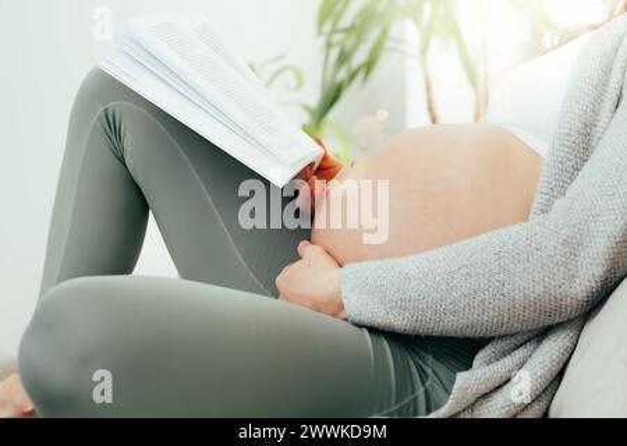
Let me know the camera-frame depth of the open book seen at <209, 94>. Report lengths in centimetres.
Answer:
112.6 cm or so.
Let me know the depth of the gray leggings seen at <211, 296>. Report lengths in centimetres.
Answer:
94.0 cm or so.
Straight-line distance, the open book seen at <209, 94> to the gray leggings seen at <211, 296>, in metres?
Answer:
approx 0.270 m
